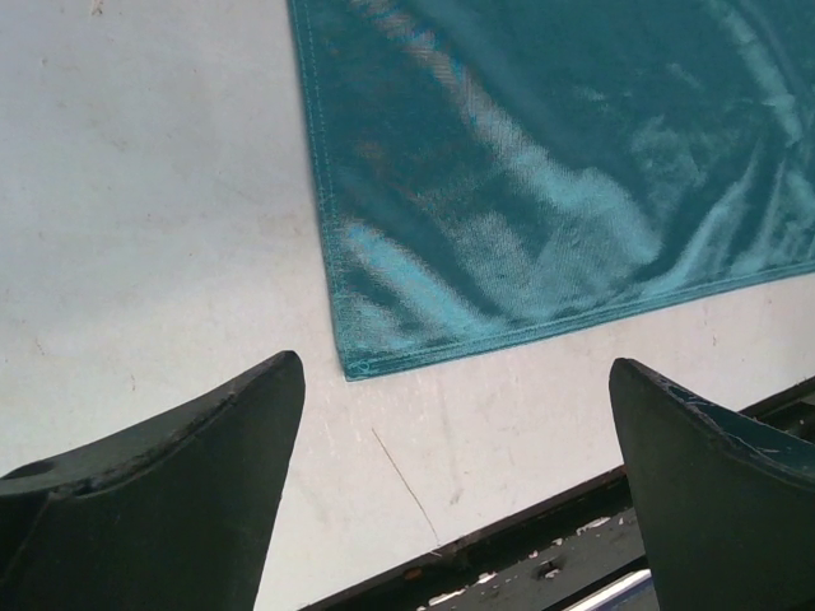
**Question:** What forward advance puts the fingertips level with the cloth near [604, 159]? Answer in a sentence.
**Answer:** Moving straight along its axis, the tool tip reaches the level of the cloth near [604, 159] after 15.8 centimetres.

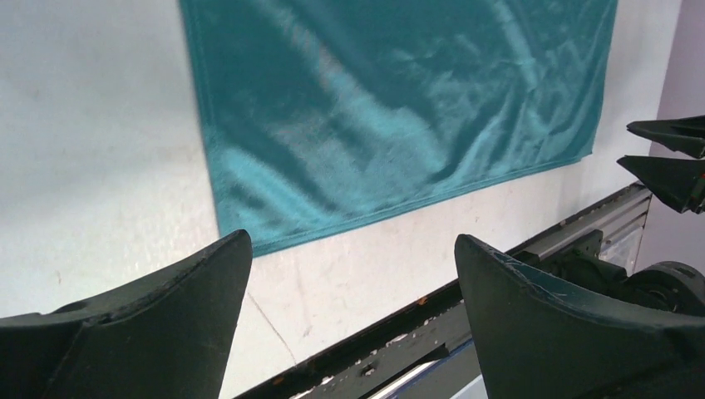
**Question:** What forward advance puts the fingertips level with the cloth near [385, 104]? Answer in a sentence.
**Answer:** Moving straight along its axis, the tool tip reaches the level of the cloth near [385, 104] after 13.3 centimetres.

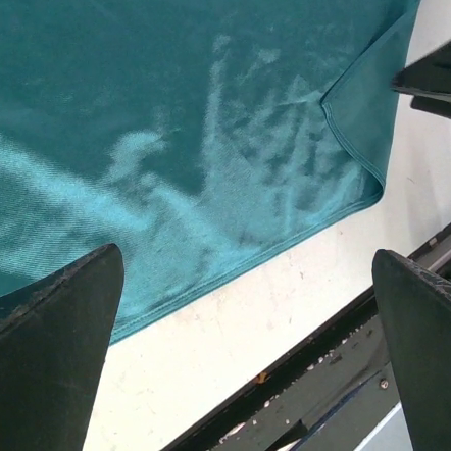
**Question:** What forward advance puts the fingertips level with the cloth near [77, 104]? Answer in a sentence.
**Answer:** Moving straight along its axis, the tool tip reaches the level of the cloth near [77, 104] after 13.1 centimetres.

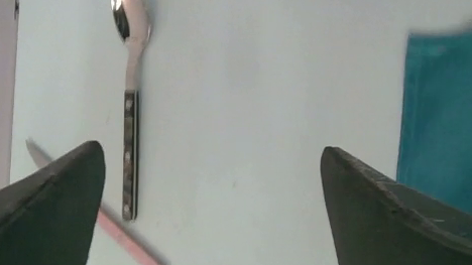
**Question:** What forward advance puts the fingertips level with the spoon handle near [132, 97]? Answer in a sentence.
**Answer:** Moving straight along its axis, the tool tip reaches the level of the spoon handle near [132, 97] after 16.9 centimetres.

